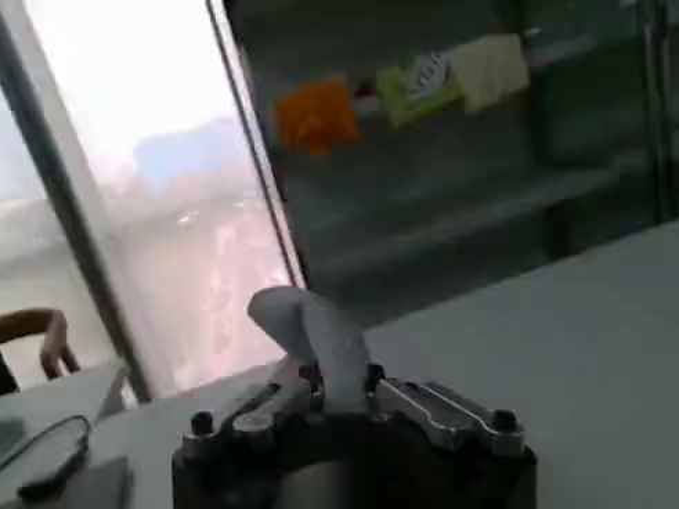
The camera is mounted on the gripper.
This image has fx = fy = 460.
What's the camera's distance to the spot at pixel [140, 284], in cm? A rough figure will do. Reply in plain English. The spot at pixel [140, 284] lies at roughly 165 cm from the camera.
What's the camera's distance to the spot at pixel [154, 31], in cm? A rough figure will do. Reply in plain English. The spot at pixel [154, 31] lies at roughly 147 cm from the camera.
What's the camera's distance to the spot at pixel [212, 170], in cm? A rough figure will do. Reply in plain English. The spot at pixel [212, 170] lies at roughly 160 cm from the camera.
